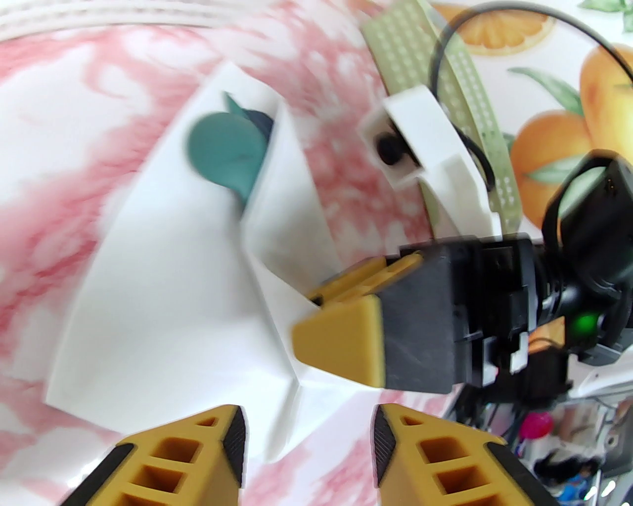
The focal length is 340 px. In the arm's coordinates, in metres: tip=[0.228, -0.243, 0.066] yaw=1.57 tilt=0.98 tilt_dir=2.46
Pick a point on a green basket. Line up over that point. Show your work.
Green basket: at (401, 37)
Where the gripper would land: (196, 381)
Error right in the image ≈ 0.161 m
Error up in the image ≈ 0.306 m
Image right, in the arm's axes = (cos(yaw), sin(yaw)) = (cos(1.57), sin(1.57)) = (0.001, 1.000)
Image up, in the arm's axes = (-sin(yaw), cos(yaw)) = (-1.000, 0.001)
Move = error right × image right + error up × image up = 0.161 × (0.001, 1.000) + 0.306 × (-1.000, 0.001) = (-0.306, 0.161) m
Goal = tip + move = (0.228, -0.243) + (-0.306, 0.161) = (-0.078, -0.082) m
Length of the move = √((-0.306)² + 0.161²) = 0.346 m
Lined up before the move (within 0.02 m)? 0.346 ≥ 0.02, so no
